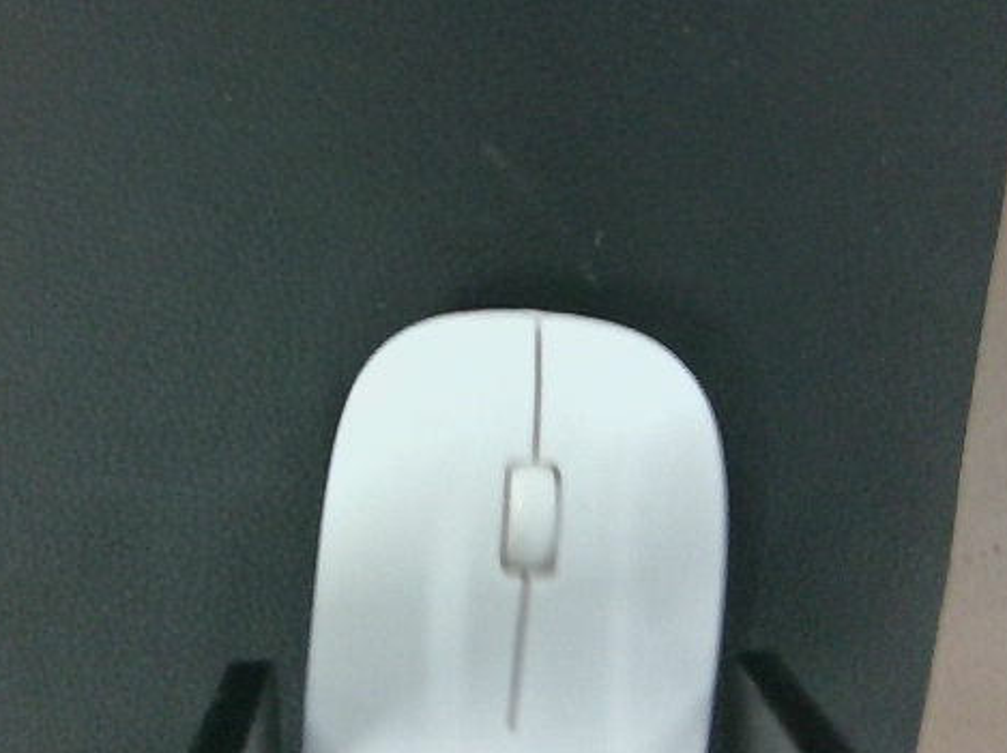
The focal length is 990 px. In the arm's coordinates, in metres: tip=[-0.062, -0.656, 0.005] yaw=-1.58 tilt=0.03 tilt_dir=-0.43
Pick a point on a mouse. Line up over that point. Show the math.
Mouse: pixel (522, 554)
Where the gripper would land: (501, 707)
Error right in the picture ≈ 0.002 m
Error up in the picture ≈ 0.032 m
Picture right, in the arm's axes = (cos(yaw), sin(yaw)) = (cos(-1.58), sin(-1.58)) = (-0.009, -1.000)
Picture up, in the arm's axes = (-sin(yaw), cos(yaw)) = (1.000, -0.009)
Move = error right × picture right + error up × picture up = 0.002 × (-0.009, -1.000) + 0.032 × (1.000, -0.009) = (0.032, -0.002) m
New position = tip + move = (-0.062, -0.656) + (0.032, -0.002) = (-0.030, -0.658) m
Length of the move = √(0.032² + (-0.002)²) = 0.032 m
Lined up before the move (within 0.02 m)? 0.032 ≥ 0.02, so no
